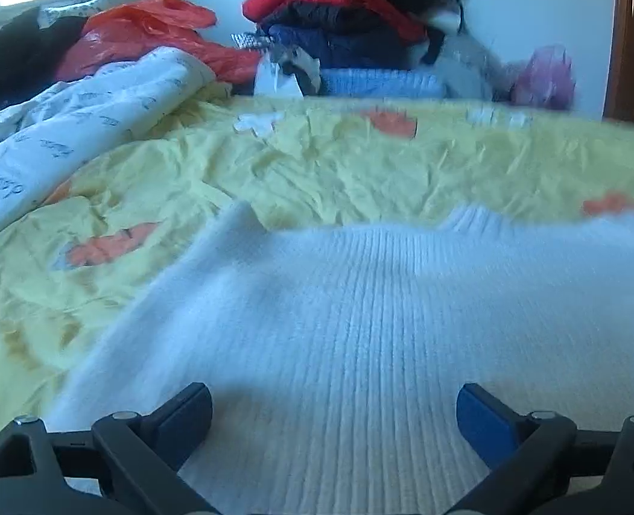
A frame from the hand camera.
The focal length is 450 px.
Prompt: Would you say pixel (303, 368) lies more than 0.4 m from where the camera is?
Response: no

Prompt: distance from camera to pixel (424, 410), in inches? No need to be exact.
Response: roughly 6 in

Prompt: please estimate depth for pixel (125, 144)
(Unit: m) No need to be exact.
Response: roughly 0.44 m

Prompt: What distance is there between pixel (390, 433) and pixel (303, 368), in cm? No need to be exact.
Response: roughly 4 cm

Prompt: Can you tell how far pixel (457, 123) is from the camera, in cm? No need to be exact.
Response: roughly 54 cm

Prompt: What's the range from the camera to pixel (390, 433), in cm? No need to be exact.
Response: roughly 13 cm

